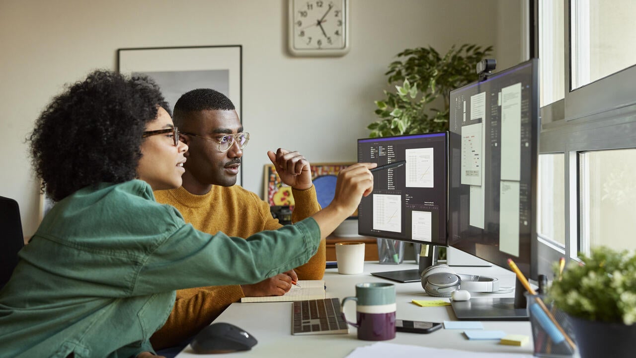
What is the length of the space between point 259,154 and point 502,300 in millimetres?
2450

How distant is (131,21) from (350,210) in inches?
117

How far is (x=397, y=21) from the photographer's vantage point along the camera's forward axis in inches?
136

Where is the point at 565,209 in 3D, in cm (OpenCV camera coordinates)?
(76, 9, 172)

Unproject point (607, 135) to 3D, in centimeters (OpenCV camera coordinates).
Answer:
(70, -10, 135)

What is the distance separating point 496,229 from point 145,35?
9.99 feet

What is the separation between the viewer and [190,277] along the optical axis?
0.96 metres

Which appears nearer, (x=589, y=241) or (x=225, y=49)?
(x=589, y=241)

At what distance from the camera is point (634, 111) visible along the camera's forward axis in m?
1.18

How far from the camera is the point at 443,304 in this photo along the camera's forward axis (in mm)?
1265

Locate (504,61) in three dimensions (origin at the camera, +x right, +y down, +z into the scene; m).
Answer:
(0.94, -0.59, 2.82)

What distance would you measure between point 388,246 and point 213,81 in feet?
6.64

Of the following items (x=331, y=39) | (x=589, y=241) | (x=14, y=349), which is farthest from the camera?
(x=331, y=39)

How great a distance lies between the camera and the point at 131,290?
0.97 metres

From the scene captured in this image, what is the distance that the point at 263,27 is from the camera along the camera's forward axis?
3.52m

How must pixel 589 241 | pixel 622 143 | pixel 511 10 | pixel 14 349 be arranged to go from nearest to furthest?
pixel 14 349
pixel 622 143
pixel 589 241
pixel 511 10

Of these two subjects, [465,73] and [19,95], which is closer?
[465,73]

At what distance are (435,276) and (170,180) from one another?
0.67 metres

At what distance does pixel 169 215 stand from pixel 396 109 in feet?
7.16

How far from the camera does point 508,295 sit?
1337 mm

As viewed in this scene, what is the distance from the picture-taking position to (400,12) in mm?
3447

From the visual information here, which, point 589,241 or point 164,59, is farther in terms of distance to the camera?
point 164,59

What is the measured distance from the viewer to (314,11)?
345cm
